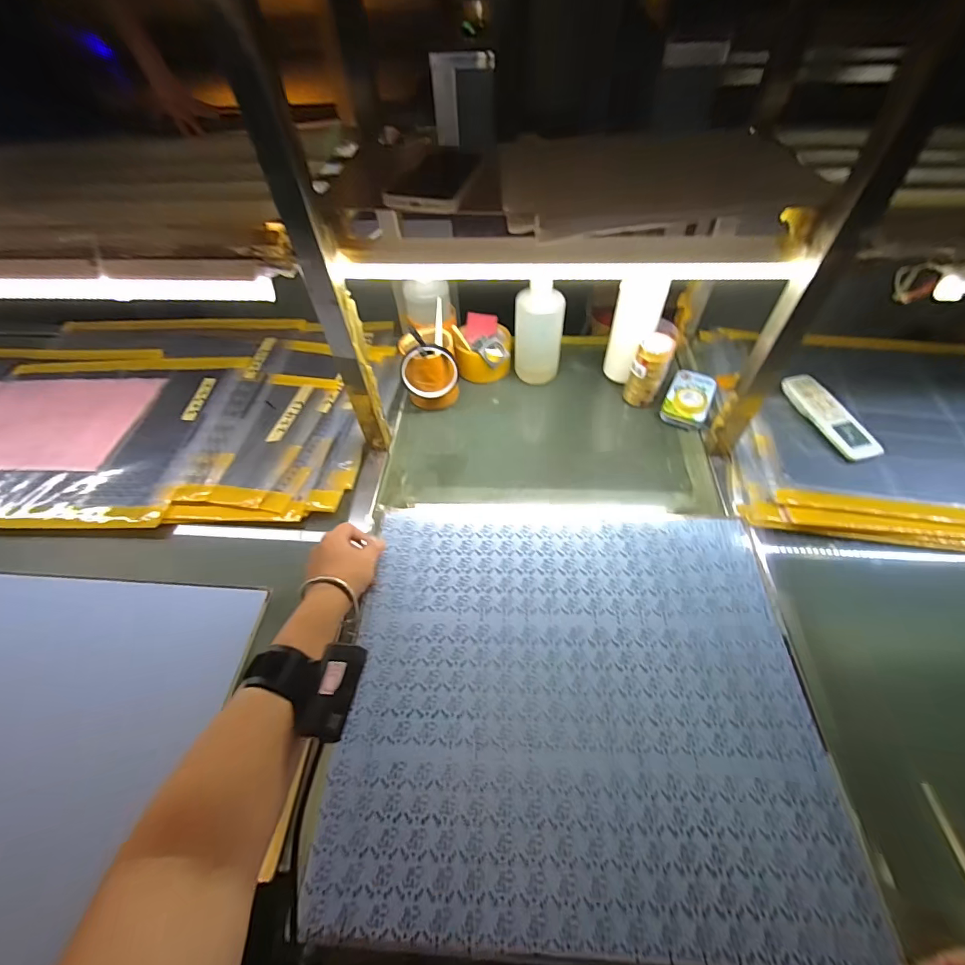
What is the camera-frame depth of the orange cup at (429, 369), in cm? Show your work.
Edge pixels: (416, 330), (416, 406)
True size across the view: about 12.2 cm
Size in the image = 406 - 330 = 76 px
Focal length: about 430 px
Depth = focal length * true size / size in the image = 430 * 12.2 / 76 = 69.0 cm
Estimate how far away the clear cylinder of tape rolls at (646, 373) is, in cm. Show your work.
Edge pixels: (664, 331), (635, 407)
True size across the view: about 12.5 cm
Size in the image = sqrt((664 - 635)^2 + (407 - 331)^2) = 81 px
Depth = focal length * true size / size in the image = 430 * 12.5 / 81 = 66.4 cm
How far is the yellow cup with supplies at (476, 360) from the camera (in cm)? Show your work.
Edge pixels: (497, 325), (497, 382)
True size across the view: about 9.6 cm
Size in the image = 382 - 325 = 57 px
Depth = focal length * true size / size in the image = 430 * 9.6 / 57 = 72.4 cm
